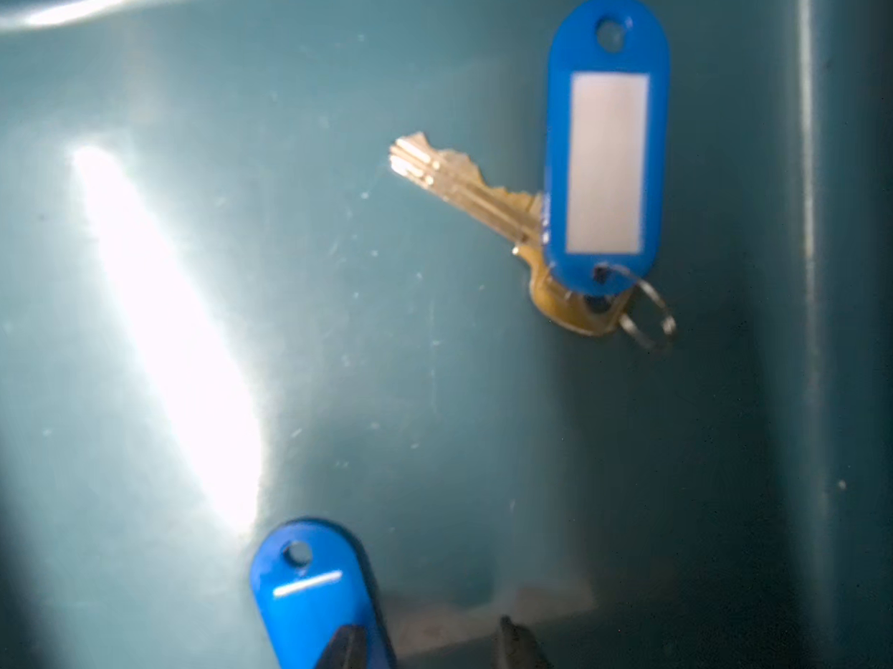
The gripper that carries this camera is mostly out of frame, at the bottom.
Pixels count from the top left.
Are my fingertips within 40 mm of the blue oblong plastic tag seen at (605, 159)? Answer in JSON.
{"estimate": false}

